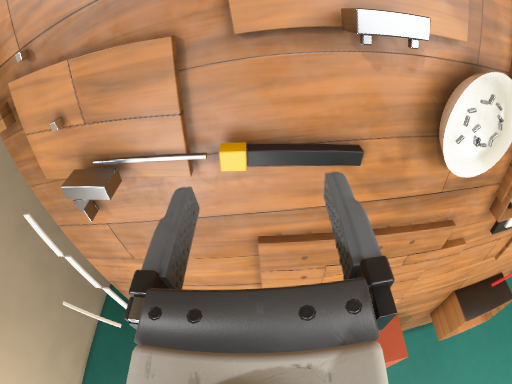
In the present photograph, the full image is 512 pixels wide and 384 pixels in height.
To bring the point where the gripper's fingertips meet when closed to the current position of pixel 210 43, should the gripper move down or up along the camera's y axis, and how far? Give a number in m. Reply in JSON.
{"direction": "up", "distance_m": 0.189}

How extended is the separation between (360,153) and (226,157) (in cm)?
20.2

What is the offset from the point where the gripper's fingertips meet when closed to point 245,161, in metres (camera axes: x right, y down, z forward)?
(-0.016, -0.043, 0.219)

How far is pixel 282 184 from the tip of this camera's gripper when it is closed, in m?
0.298

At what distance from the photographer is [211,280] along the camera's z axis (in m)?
0.647

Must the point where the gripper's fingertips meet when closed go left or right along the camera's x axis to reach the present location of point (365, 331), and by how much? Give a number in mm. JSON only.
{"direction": "right", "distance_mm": 27}

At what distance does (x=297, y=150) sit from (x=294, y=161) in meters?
0.019

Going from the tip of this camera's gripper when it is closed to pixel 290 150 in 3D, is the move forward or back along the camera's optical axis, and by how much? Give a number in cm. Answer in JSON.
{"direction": "forward", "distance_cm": 21.8}

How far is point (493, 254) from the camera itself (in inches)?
25.25

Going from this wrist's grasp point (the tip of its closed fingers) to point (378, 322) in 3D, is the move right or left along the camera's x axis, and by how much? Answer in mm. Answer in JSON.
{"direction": "right", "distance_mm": 39}

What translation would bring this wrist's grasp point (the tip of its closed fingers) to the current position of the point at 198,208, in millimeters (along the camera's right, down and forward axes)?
(-34, 9, 5)

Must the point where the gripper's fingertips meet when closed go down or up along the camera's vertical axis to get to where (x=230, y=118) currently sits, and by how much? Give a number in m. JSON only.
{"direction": "up", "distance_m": 0.106}

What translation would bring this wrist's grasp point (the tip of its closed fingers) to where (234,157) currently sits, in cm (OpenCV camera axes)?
(-3.2, -4.8, 21.4)

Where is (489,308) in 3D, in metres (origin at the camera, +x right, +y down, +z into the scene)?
(1.064, 0.531, 0.677)

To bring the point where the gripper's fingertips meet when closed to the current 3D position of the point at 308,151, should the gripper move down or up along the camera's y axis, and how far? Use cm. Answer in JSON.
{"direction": "up", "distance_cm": 5.8}

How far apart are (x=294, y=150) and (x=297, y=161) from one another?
2.0cm

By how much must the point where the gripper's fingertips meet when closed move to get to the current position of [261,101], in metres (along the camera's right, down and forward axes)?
(0.006, -0.125, 0.198)

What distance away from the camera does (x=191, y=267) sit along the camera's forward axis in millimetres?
605

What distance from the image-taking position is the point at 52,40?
23.8 centimetres

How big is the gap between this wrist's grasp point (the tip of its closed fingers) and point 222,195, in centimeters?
31.8
